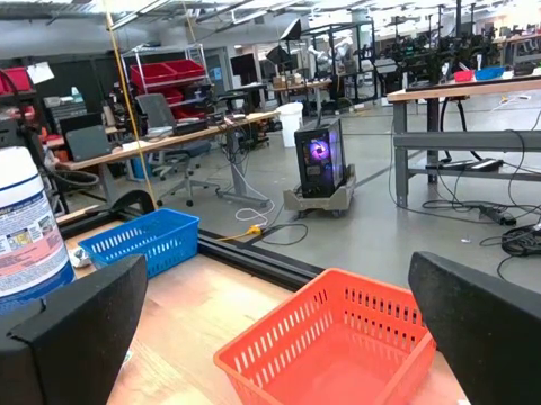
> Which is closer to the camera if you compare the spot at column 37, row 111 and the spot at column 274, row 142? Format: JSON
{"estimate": "spot at column 37, row 111"}
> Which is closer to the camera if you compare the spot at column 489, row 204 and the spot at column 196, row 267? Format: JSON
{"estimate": "spot at column 196, row 267"}
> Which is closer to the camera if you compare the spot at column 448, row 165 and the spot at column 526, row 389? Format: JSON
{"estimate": "spot at column 526, row 389"}
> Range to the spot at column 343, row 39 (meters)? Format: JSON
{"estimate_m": 4.57}
